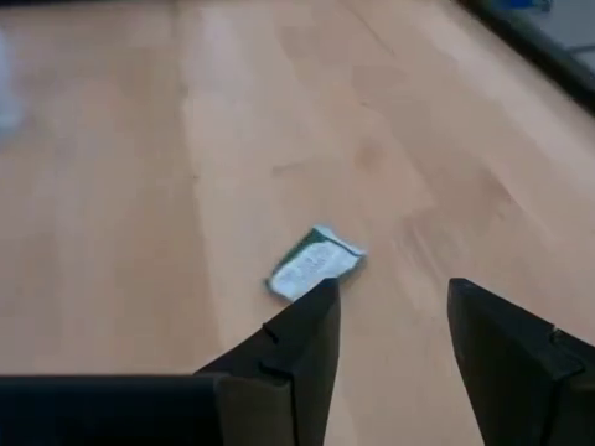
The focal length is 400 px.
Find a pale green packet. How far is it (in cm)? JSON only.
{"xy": [322, 258], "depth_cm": 21.5}
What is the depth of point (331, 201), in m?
0.24
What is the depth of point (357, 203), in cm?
24.4
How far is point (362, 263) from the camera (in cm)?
21.7
